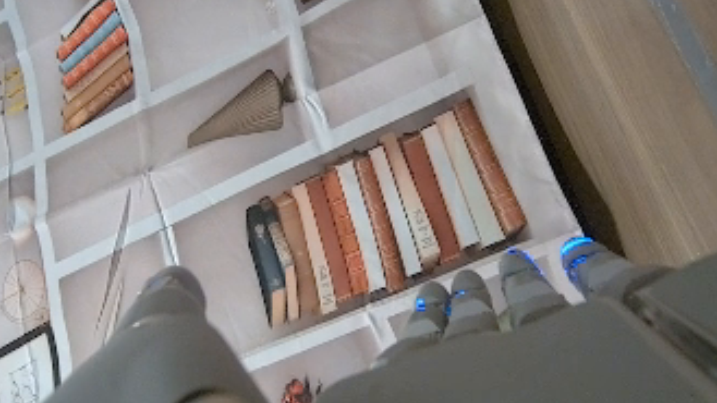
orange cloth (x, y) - not in frame
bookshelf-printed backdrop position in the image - [181, 125]
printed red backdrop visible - false
